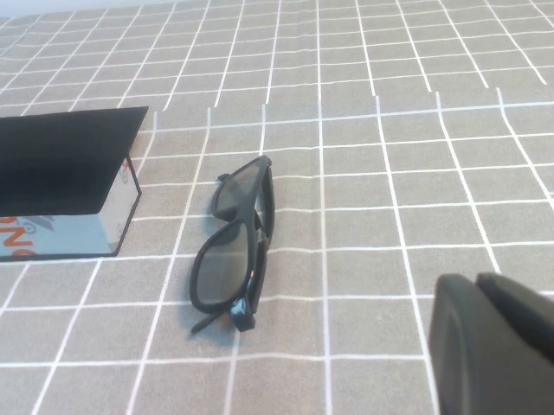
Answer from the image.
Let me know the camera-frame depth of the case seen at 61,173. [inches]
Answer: 14
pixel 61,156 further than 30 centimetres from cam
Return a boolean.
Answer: true
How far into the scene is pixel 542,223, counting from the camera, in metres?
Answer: 0.33
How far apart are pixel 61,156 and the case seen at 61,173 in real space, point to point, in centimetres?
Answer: 2
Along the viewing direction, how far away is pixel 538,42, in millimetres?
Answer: 533
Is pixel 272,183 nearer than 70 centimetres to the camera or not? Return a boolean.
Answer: true
